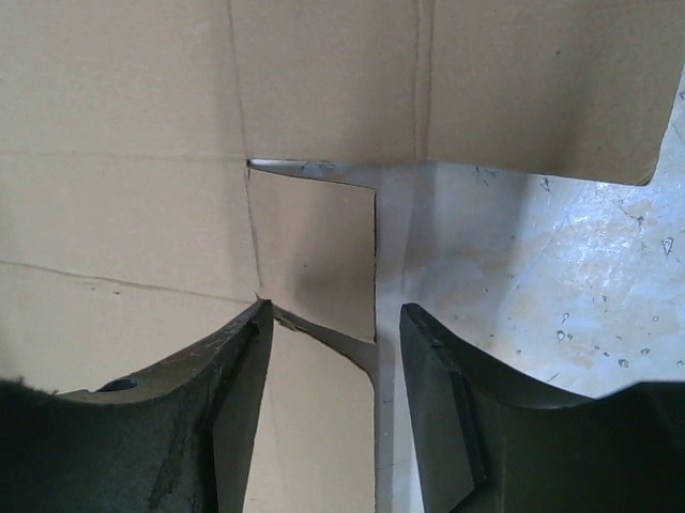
The camera is separated from the spot at (648, 269) by 12 cm.
The additional distance from the camera to the spot at (256, 482), beyond the spot at (94, 18), is 8 cm.
Taking the spot at (181, 27) as the reference, the spot at (310, 357) is farther away by 4 cm.
Of the spot at (45, 486) and the spot at (178, 435), nearest the camera position is the spot at (45, 486).
distance from the spot at (45, 486) to the spot at (648, 269) is roughly 15 cm
